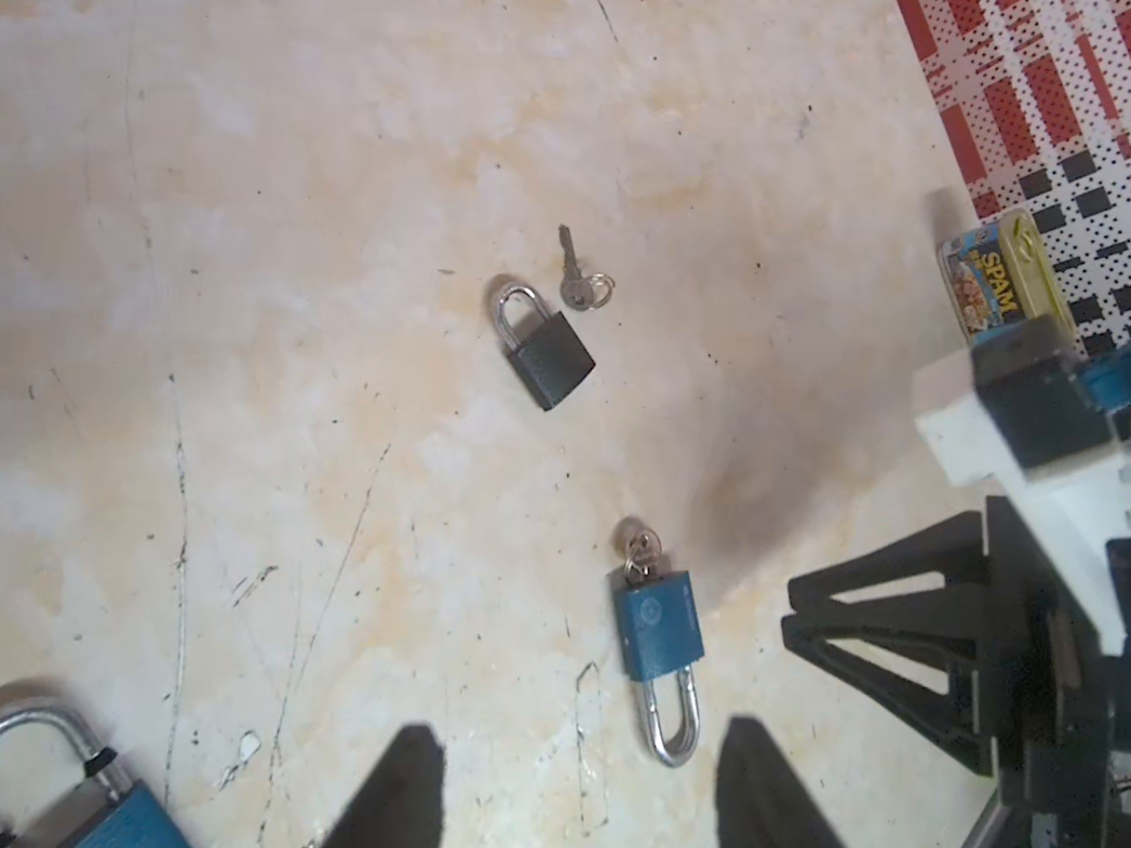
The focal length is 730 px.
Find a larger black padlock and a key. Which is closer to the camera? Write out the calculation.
Larger black padlock: pixel (553, 364), depth ~ 30.7 cm
Key: pixel (589, 292), depth ~ 34.0 cm
Depths: 30.7 < 34.0
Closer: larger black padlock
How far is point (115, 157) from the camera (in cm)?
23.9
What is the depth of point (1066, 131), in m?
0.601
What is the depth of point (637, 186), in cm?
37.9
